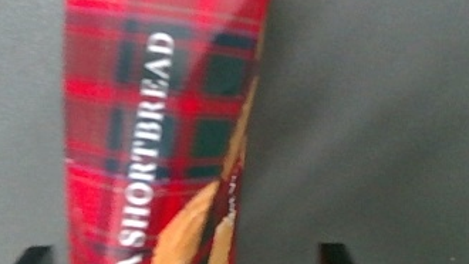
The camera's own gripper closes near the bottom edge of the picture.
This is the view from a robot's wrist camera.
Prompt: Where along the depth axis is the tartan red cookie box seen at (x=164, y=161), counting from the camera?
Response: 0.104 m

Prompt: wrist camera vertical offset from the gripper's centerline to the tartan red cookie box seen at (x=164, y=161)
Response: up: 0.047 m

